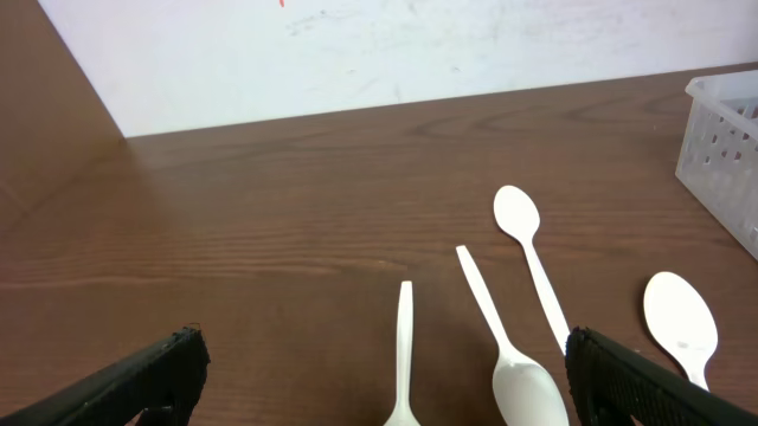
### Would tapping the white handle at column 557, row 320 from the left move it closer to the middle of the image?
no

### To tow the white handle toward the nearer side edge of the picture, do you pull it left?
no

